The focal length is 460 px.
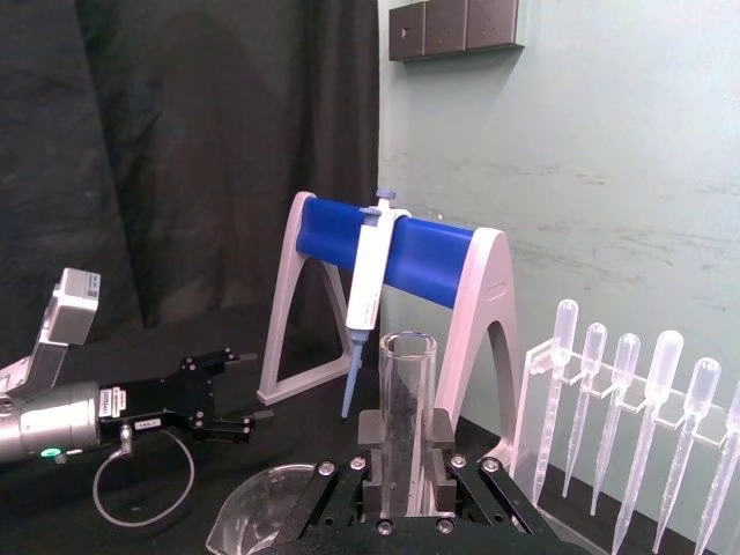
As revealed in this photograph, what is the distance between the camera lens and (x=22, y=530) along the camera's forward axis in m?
0.42

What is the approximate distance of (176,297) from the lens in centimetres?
85.7

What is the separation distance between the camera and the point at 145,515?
437mm

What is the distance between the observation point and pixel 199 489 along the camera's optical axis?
1.542 feet

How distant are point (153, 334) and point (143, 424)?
1.427 ft

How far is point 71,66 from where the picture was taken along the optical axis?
0.63 metres

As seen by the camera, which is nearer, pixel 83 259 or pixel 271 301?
pixel 83 259

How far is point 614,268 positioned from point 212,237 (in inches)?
27.50

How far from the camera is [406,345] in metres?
0.14

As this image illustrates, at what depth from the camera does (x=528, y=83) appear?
721mm

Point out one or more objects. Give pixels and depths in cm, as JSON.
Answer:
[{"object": "tube", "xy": [405, 383], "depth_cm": 13.8}]

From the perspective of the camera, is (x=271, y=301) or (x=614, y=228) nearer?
(x=614, y=228)

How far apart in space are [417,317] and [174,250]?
531mm

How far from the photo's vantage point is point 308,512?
0.12 m

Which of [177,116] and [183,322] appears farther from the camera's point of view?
[183,322]

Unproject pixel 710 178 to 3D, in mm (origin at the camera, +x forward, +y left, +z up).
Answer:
(580, -439, 128)

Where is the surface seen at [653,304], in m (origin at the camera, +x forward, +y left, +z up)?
(0.666, -0.420, -0.039)

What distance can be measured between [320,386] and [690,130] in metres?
0.60
